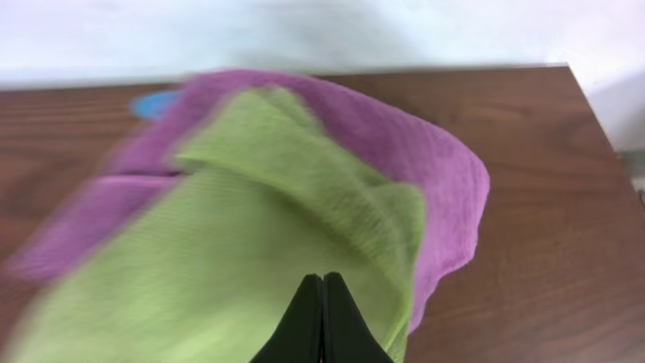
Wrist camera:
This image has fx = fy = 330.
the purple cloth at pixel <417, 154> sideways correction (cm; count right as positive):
+6
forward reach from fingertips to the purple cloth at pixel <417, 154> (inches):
5
